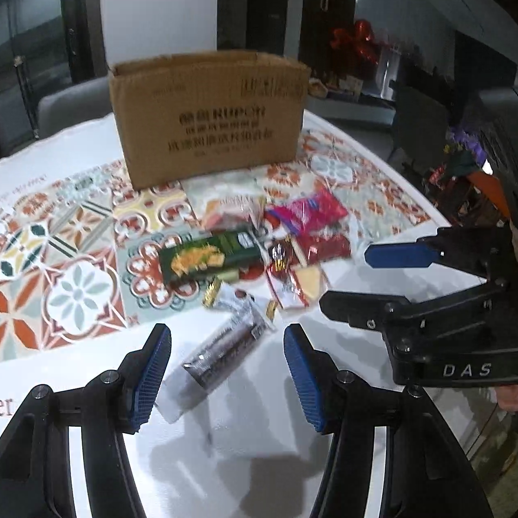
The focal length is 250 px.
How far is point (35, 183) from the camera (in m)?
0.332
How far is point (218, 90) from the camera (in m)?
0.220
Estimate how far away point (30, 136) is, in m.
1.003
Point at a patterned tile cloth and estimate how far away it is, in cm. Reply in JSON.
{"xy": [57, 268], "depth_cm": 22.3}
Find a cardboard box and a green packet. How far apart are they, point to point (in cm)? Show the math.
Cardboard box: at (190, 115), depth ≈ 23.6 cm
Green packet: at (204, 257), depth ≈ 20.8 cm
Offset in the image plane ≈ 15.7 cm
Depth offset = 23.6 − 20.8 = 2.8 cm
Total distance = √(offset in the image plane² + depth offset²) = √(15.7² + 2.8²) = 15.9 cm
